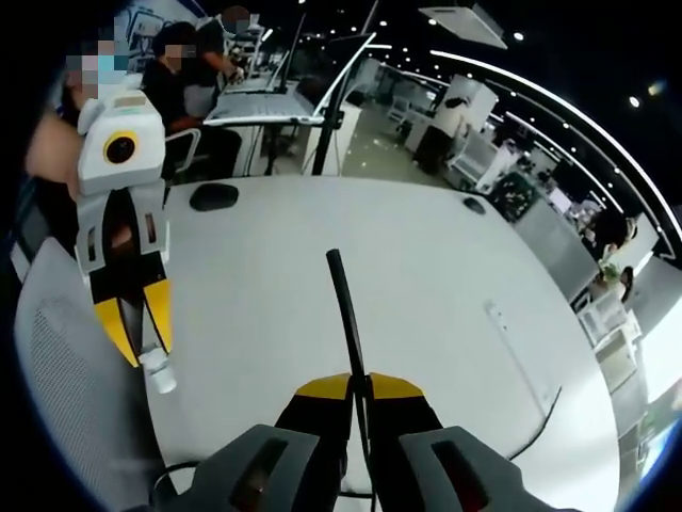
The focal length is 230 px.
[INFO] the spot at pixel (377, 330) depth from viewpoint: 0.303 m
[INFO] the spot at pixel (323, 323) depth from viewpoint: 0.284 m
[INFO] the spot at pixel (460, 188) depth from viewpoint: 2.541 m
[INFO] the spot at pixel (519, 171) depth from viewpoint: 1.927 m
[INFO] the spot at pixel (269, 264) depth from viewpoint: 0.319 m
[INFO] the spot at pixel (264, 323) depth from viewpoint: 0.258 m
